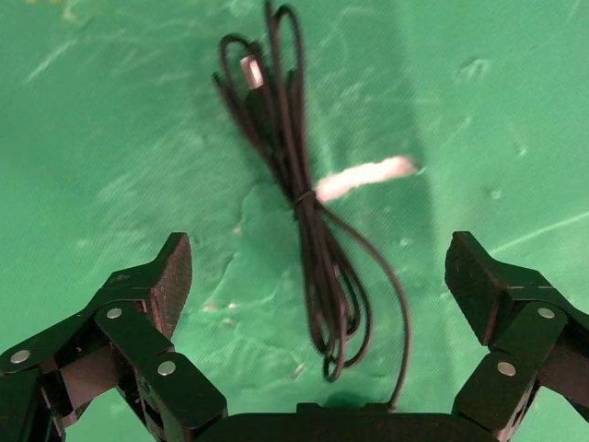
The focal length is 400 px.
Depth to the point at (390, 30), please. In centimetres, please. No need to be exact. Looks like 15 cm.
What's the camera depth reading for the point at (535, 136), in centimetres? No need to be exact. I'd say 16 cm.
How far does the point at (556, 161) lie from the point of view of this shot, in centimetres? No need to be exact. Somewhere near 16 cm.
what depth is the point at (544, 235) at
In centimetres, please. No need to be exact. Approximately 17 cm.
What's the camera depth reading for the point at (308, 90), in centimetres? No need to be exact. It's roughly 15 cm from the lens.
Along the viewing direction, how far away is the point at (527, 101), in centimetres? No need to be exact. 16 cm or so.
